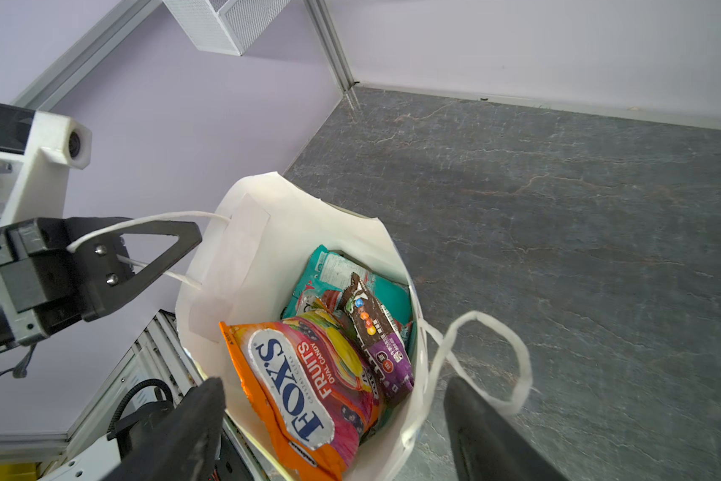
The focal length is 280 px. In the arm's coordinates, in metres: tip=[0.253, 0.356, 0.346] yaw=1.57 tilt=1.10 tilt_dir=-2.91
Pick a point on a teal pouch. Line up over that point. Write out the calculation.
Teal pouch: at (332, 273)
Spot straight below the gripper: (443, 426)
Offset right in the picture ≈ -0.082 m
Offset up in the picture ≈ 0.140 m
Picture right, in the arm's axes = (cos(yaw), sin(yaw)) = (cos(1.57), sin(1.57)) = (0.001, 1.000)
Picture up, in the arm's axes = (-sin(yaw), cos(yaw)) = (-1.000, 0.001)
Move = offset right × picture right + offset up × picture up = -0.082 × (0.001, 1.000) + 0.140 × (-1.000, 0.001) = (-0.140, -0.082) m
Target = tip + move = (0.253, 0.356) + (-0.140, -0.082) = (0.113, 0.274) m
Length of the move = √((-0.140)² + (-0.082)²) = 0.162 m
Lined up to begin with (within 0.02 m)? 0.162 ≥ 0.02, so no
